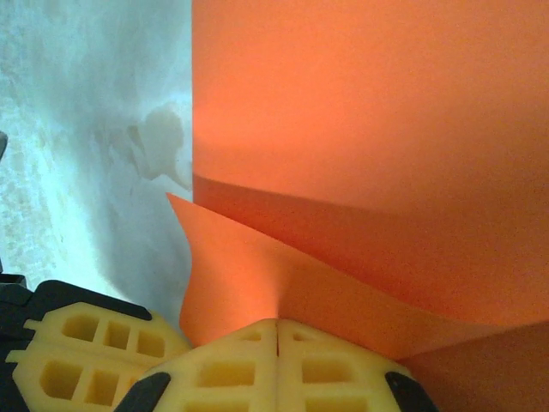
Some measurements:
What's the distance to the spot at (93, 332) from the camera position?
11.8 centimetres
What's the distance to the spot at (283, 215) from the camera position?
8.6 centimetres
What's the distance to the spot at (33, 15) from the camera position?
19.0 centimetres
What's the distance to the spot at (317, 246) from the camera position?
8.0 centimetres
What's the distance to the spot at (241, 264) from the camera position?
9.9 centimetres
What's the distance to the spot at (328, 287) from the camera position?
7.8 centimetres
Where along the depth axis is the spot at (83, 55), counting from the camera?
15.4 centimetres
